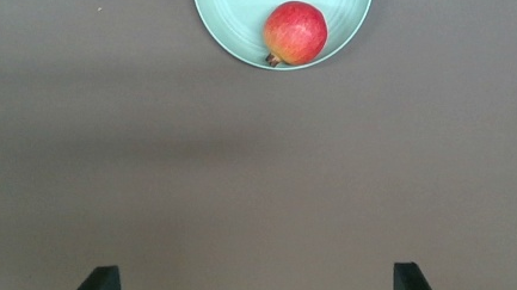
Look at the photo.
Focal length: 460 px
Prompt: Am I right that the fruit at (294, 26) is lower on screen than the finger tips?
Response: No.

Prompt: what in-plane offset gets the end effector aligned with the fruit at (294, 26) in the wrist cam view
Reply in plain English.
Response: I'd say 2.1 cm right and 10.4 cm up.

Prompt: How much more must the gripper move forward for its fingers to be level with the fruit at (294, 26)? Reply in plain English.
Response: Something like 38.8 cm.

